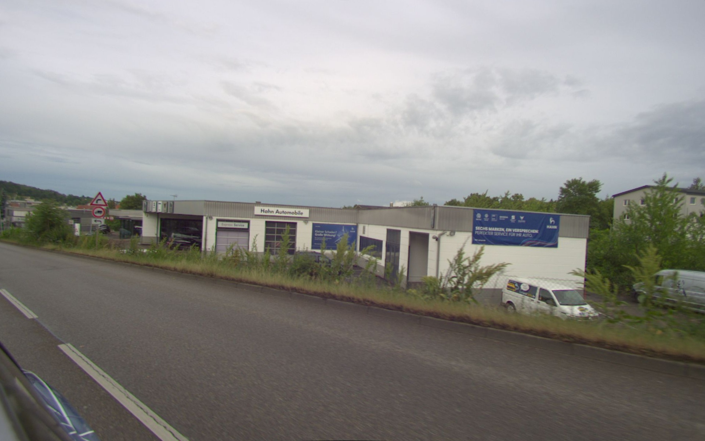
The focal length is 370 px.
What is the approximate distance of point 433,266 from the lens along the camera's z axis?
68.9 feet

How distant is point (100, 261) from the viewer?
1557 centimetres

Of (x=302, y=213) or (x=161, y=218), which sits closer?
(x=302, y=213)

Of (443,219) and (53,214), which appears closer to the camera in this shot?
(443,219)

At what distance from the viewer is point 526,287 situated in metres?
18.7

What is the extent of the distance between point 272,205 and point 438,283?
19857 mm

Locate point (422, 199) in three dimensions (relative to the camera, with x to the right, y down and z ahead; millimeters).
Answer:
(12834, -3274, 62135)

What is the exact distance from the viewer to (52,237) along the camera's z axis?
2633 centimetres

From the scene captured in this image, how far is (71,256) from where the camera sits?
18.6m

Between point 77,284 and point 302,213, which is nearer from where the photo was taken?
point 77,284

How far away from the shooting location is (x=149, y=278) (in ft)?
35.1

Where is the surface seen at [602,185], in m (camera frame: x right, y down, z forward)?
(54.00, -6.93, 77.41)

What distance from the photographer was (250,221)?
35056 millimetres

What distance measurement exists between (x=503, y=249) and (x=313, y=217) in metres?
19.5

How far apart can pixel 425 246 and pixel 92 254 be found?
19.4m

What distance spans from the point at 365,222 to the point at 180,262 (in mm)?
23131

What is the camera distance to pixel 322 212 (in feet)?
120

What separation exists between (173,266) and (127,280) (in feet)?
4.67

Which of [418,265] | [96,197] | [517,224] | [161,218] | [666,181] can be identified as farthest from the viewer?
[161,218]

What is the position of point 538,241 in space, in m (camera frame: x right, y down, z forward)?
(11.60, 1.32, 22.22)

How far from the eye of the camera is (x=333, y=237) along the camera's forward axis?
3696cm

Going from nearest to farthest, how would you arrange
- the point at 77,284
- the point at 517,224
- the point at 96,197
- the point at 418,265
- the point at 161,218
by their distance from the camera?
the point at 77,284
the point at 96,197
the point at 517,224
the point at 418,265
the point at 161,218

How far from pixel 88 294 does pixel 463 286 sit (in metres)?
18.2
